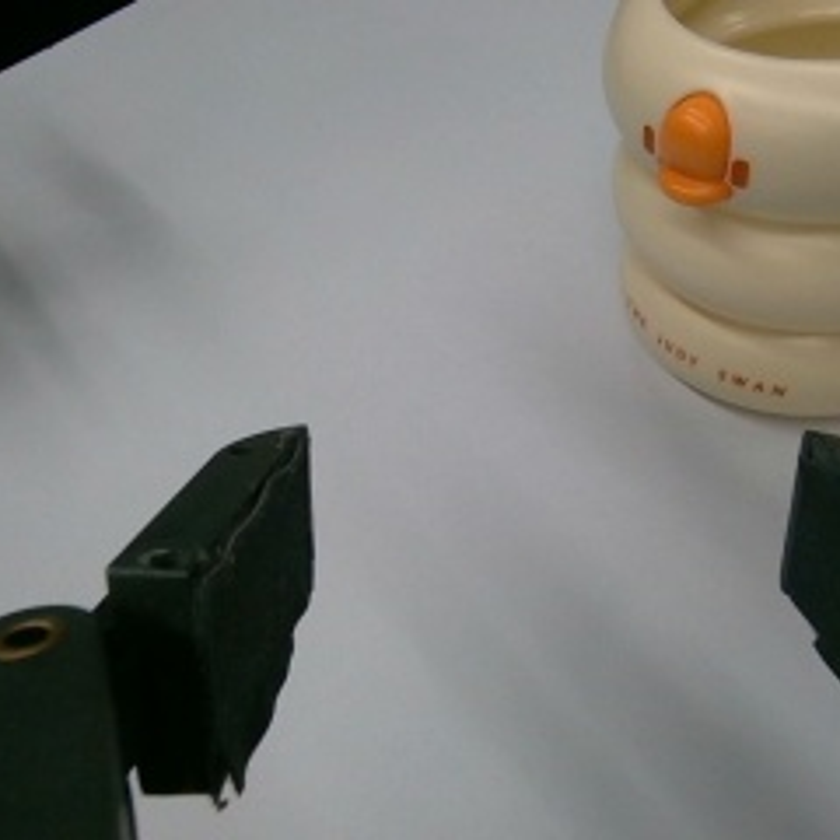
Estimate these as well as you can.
Looking at the small orange knob at <694, 145>, how wide is it in centimetres? Leave out the unit.
Answer:
1.4
Estimate the physical length of the small orange knob at <694, 145> from the picture. Answer in centimetres. Leave out the unit.
Answer:
2.1
